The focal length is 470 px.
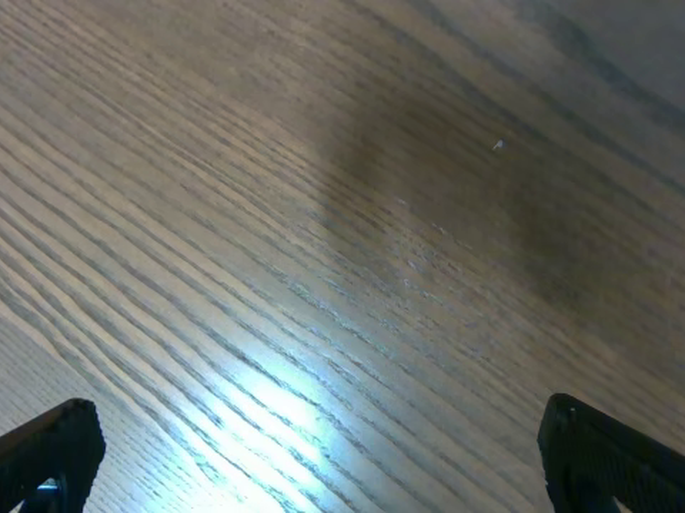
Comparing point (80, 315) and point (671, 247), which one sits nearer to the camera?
point (671, 247)

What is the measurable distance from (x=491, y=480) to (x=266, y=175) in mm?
153

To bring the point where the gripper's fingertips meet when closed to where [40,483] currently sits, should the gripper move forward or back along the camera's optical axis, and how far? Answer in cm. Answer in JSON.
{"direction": "back", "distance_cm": 2.3}

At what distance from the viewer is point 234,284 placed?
0.194 metres

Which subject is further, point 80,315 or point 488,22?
point 80,315

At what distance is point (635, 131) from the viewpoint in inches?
6.99

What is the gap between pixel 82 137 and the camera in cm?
19.9

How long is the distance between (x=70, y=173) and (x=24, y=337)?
80 millimetres

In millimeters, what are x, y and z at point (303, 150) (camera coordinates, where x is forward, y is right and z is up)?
(190, -16, 44)

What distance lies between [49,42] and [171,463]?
198 millimetres

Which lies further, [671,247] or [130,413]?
[130,413]

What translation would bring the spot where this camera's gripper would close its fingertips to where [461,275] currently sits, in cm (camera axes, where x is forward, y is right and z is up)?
(9.0, 5.4, 2.6)

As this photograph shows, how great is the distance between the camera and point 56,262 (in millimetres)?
202

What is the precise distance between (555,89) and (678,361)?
0.364ft

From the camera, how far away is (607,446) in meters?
0.078

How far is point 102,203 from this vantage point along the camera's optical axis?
199 mm

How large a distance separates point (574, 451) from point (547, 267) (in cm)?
10.8

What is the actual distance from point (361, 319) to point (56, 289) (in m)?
0.140

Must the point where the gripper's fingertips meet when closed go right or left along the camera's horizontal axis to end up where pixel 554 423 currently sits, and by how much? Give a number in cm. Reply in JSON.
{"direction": "right", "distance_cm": 4.9}

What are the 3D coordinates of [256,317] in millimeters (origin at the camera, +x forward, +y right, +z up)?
(194, -37, -26)

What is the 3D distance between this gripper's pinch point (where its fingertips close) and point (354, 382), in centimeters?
9.8

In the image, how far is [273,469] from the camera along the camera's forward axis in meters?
0.195

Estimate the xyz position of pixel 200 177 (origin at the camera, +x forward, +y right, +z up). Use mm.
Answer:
(194, -61, 34)

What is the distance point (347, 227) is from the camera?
0.189 meters

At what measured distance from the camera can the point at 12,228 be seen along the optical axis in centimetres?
20.4
